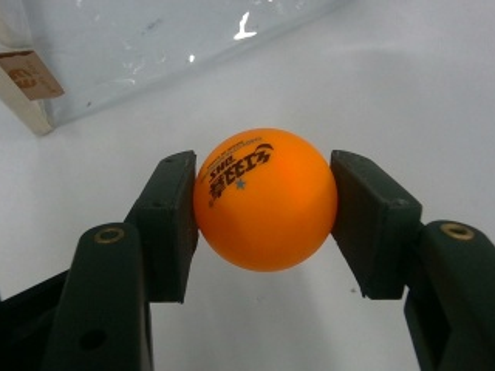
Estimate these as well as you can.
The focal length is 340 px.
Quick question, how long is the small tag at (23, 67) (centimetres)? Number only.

2.9

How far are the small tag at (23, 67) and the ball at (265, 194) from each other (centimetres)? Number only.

13.7

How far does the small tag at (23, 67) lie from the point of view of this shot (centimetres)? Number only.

15.3

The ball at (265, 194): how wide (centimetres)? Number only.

3.9

